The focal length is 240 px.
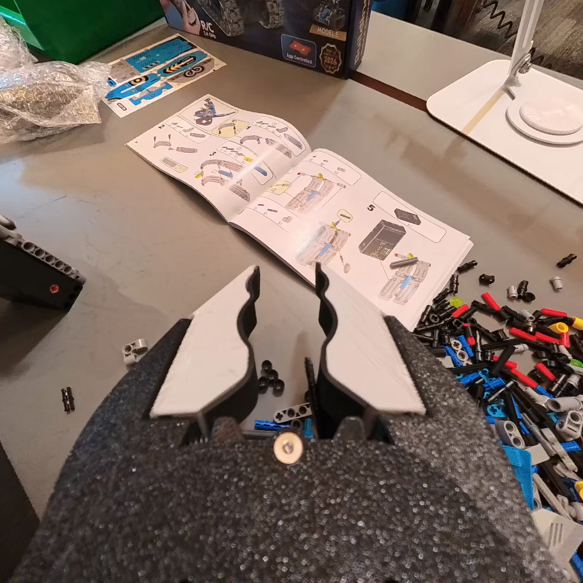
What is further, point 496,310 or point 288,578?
point 496,310

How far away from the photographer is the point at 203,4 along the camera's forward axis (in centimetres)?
34.0

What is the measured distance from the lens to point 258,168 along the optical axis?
9.62 inches

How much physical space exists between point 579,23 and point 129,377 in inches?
123.34

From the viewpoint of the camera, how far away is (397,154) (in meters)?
0.268

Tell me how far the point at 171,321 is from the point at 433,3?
295.5cm

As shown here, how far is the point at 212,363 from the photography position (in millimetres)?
75

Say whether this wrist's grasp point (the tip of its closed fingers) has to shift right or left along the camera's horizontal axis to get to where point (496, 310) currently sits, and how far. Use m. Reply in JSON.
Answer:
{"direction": "right", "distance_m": 0.159}

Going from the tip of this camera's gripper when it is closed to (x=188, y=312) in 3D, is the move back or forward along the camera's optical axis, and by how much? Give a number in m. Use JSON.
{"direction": "forward", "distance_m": 0.050}

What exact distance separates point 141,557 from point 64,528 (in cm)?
1.8

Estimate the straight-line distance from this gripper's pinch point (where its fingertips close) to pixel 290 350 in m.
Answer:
0.070

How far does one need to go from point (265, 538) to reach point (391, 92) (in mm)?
422

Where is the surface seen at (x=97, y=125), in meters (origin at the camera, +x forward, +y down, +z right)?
(0.304, -0.207, -0.241)

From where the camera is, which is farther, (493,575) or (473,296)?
(473,296)

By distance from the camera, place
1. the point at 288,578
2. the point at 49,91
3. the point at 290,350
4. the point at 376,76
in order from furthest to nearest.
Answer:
1. the point at 376,76
2. the point at 49,91
3. the point at 290,350
4. the point at 288,578

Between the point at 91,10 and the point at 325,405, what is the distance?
1.906ft

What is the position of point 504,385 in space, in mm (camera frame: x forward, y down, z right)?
(163, 63, 142)

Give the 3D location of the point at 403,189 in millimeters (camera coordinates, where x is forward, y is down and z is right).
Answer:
(248, -104, 113)

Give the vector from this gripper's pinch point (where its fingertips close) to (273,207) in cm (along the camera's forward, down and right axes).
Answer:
(7.4, -6.3, -1.6)

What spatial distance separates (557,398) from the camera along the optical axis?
0.517ft

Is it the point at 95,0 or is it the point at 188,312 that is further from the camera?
the point at 95,0

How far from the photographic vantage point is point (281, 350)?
0.614 feet

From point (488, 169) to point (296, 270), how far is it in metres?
0.234

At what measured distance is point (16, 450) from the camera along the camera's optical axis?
0.541ft

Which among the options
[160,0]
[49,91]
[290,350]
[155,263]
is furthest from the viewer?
[160,0]

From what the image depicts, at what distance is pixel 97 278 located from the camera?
21.7 centimetres

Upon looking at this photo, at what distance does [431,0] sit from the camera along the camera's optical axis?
181.0cm
